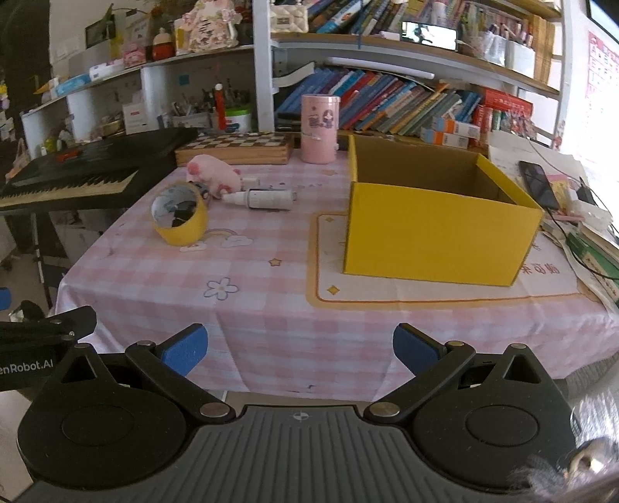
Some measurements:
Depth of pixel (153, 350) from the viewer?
From the viewpoint of this photo, pixel (153, 350) is 8.6 centimetres away.
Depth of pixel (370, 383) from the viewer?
From the viewpoint of this photo, pixel (370, 383) is 34.9 centimetres away.
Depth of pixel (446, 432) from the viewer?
From the viewpoint of this photo, pixel (446, 432) is 4.5 centimetres away.
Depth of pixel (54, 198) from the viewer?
From the viewpoint of this photo, pixel (54, 198) is 57.3 centimetres away.
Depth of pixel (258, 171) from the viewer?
From the viewpoint of this photo, pixel (258, 171) is 61.2 centimetres away.
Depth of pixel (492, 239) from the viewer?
From the viewpoint of this photo, pixel (492, 239) is 28.0 centimetres away.
